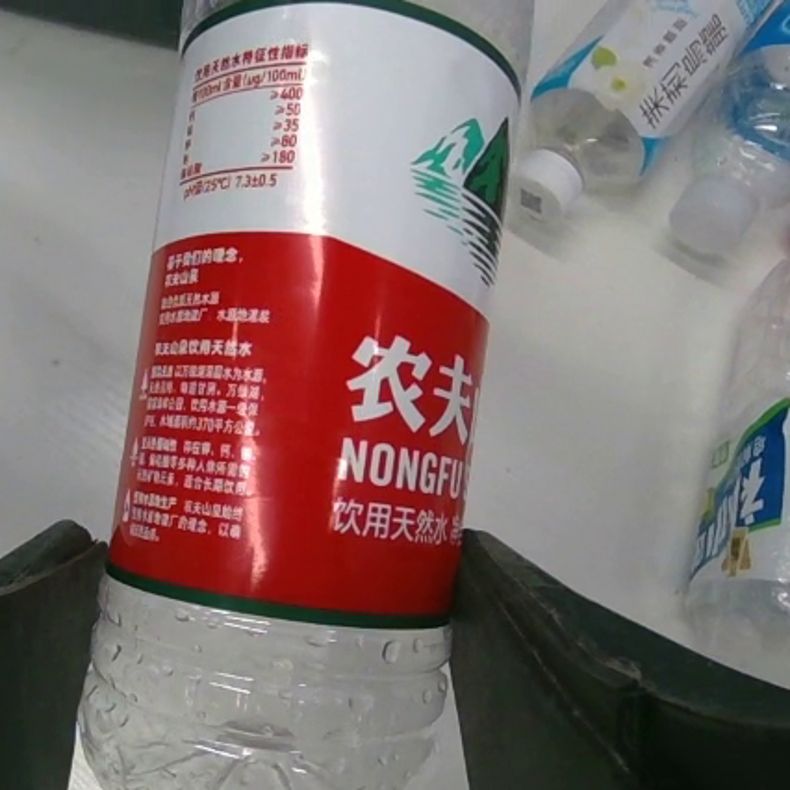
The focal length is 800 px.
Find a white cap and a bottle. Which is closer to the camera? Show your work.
White cap: at (713, 214), depth ≈ 33.9 cm
Bottle: at (264, 694), depth ≈ 11.0 cm
Comparison: 11.0 < 33.9
Closer to the camera: bottle
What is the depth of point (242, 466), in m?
0.112
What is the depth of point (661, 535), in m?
0.340
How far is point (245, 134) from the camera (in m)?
0.118
